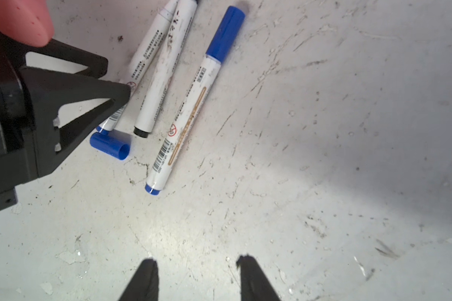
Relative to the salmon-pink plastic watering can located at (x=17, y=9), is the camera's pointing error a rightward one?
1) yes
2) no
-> 1
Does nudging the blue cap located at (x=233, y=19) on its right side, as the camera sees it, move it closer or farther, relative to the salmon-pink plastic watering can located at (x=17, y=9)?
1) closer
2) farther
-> 1
